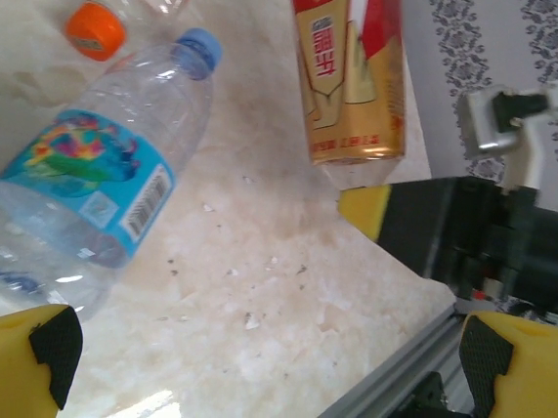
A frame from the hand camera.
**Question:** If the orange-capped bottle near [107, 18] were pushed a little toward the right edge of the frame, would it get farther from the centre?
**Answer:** no

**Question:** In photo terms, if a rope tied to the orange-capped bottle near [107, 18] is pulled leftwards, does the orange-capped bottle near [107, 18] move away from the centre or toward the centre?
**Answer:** away from the centre

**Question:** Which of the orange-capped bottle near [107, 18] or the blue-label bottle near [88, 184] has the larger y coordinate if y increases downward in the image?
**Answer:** the blue-label bottle

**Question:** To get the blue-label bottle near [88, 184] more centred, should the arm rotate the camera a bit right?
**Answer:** no

